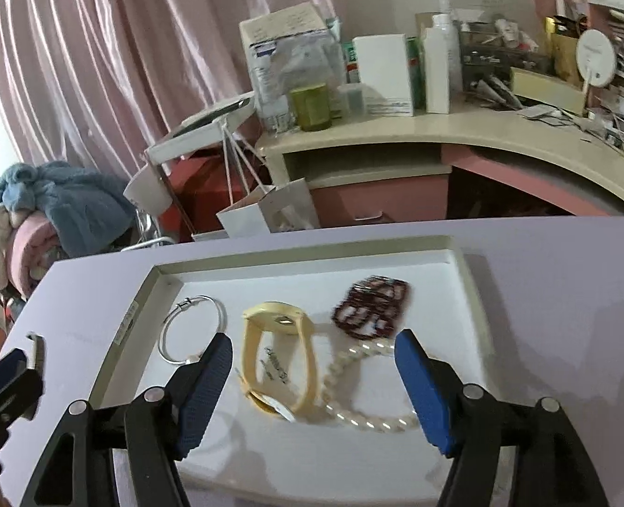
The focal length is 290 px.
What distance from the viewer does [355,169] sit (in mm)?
586

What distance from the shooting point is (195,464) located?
14.5 centimetres

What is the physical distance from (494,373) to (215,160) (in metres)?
0.743

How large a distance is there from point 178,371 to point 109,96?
1.102 metres

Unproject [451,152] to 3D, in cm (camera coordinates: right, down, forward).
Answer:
(28.4, -20.9, 51.3)

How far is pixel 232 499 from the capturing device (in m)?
0.124

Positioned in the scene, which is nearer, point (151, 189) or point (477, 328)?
point (477, 328)

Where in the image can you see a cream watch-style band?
(280, 355)

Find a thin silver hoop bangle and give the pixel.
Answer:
(194, 327)

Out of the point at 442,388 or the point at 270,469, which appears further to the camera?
the point at 270,469

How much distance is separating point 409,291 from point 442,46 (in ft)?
1.758

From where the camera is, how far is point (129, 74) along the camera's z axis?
65.6 centimetres

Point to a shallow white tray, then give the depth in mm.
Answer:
(450, 281), 207 mm

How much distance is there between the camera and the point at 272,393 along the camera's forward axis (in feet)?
0.582

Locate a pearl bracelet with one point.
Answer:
[371,418]

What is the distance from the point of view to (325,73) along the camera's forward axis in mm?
523

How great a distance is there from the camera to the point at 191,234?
2.269 ft

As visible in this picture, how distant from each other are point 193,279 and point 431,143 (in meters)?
0.571

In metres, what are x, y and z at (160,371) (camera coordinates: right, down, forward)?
(-0.131, 0.100, 0.208)

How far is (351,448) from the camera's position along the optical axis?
0.140m

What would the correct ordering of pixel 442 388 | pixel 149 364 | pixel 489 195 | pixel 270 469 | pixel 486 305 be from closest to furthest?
pixel 442 388 < pixel 270 469 < pixel 486 305 < pixel 149 364 < pixel 489 195
